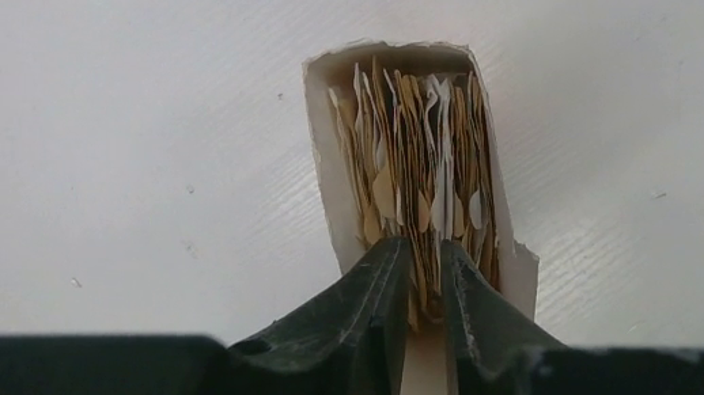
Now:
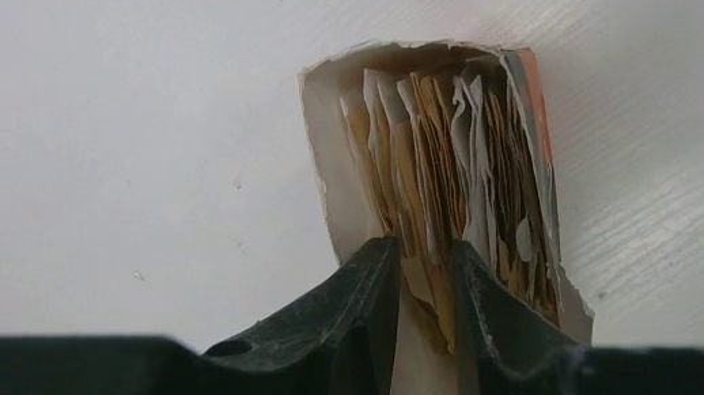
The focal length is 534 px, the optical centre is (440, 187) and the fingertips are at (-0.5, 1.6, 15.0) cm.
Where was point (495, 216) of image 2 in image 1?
[453, 192]
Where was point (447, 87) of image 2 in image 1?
[421, 83]
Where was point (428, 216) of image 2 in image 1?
[400, 190]
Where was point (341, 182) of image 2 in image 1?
[331, 156]
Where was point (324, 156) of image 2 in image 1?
[319, 133]
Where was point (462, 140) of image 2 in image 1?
[432, 127]
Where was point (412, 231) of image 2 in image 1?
[388, 204]
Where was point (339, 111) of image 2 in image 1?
[328, 100]
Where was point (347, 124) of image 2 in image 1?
[336, 109]
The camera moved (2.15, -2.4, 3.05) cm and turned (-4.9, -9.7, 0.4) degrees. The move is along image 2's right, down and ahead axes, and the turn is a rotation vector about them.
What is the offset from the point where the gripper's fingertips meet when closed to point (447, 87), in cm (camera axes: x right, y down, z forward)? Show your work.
In image 1: (421, 83)
Lens distortion: small
Without the rotation = (421, 83) rotated by (4.9, 9.7, -0.4) degrees = (512, 33)
Disparity in x = 512 - 447 = 65 px
Pixels from centre = 512 - 440 = 72 px
Depth = (focal length × move right - pixels from centre × move ahead) / disparity = (534 × 2.15 - 72 × 3.05) / 65 = (1148.1 - 219.6) / 65 = 928.5 / 65 = 14.3 cm
Right of the camera = (x - centre x) × depth / focal length = (447 - 440) × 14.3 / 534 = 0.2 cm
Down from the camera = (y - centre y) × depth / focal length = (87 - 187) × 14.3 / 534 = -2.7 cm
From the fingertips = (right, down, depth) - fingertips = (0.2, -2.7, 14.3) - (-0.5, 1.6, 15.0) = (0.7, -4.3, -0.7) cm
Would closing now pinch that exact spot? no
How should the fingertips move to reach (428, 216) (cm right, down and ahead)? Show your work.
In image 1: (400, 190)
Lens distortion: small
Without the rotation = (400, 190) rotated by (4.9, 9.7, -0.4) degrees = (491, 144)
Disparity in y = 144 - 216 = -72 px
Pixels from centre = 144 - 187 = -43 px
Depth = (focal length × move down - pixels from centre × move ahead) / disparity = (534 × (-2.4) - (-43) × 3.05) / (-72) = (-1281.6 - (-131.15)) / (-72) = -1150.45 / (-72) = 16.0 cm
Right of the camera = (x - centre x) × depth / focal length = (428 - 440) × 16.0 / 534 = -0.4 cm
Down from the camera = (y - centre y) × depth / focal length = (216 - 187) × 16.0 / 534 = 0.9 cm
From the fingertips = (right, down, depth) - fingertips = (-0.4, 0.9, 16.0) - (-0.5, 1.6, 15.0) = (0.1, -0.7, 1.0) cm
Would closing now pinch that exact spot? maybe
